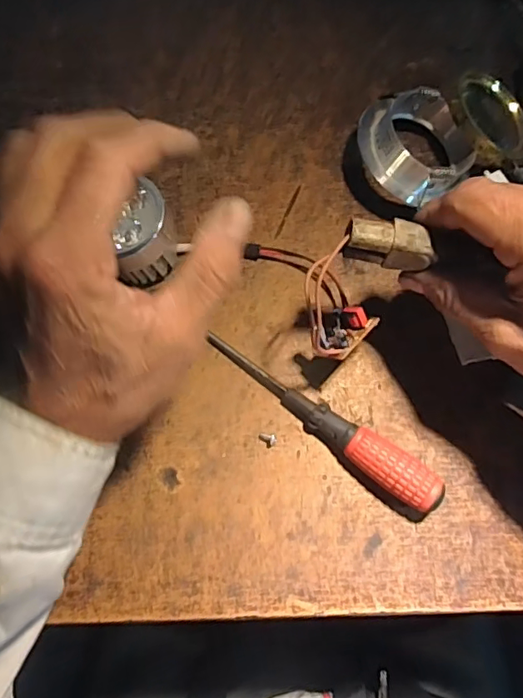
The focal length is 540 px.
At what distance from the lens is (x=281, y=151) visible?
0.374 meters

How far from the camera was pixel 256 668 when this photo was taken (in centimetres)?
53.4

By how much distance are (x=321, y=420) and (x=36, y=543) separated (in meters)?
0.157

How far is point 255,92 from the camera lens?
0.385 m

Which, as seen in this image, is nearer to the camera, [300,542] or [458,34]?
[300,542]

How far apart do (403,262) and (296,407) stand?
0.342 feet

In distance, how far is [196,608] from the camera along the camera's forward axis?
293mm

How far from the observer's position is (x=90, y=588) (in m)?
0.293

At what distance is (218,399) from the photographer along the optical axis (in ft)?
1.065

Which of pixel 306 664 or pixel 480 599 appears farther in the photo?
pixel 306 664

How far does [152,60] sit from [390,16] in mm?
181

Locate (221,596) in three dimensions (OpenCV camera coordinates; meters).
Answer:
(-0.022, 0.135, 0.295)

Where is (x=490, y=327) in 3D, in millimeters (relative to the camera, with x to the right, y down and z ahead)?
(105, -10, 249)

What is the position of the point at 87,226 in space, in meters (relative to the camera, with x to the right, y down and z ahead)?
(-0.061, -0.043, 0.191)

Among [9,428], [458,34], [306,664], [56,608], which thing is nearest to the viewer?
[9,428]

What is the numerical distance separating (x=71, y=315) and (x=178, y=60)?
0.275 meters

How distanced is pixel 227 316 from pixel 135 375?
5.12 inches

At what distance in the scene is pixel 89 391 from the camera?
21.3cm

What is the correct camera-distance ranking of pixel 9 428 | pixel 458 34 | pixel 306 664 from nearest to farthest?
pixel 9 428 < pixel 458 34 < pixel 306 664

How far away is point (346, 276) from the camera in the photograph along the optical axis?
351mm

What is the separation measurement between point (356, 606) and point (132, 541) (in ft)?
0.418

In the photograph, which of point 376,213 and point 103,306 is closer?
point 103,306

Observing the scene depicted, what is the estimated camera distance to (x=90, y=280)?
193 millimetres
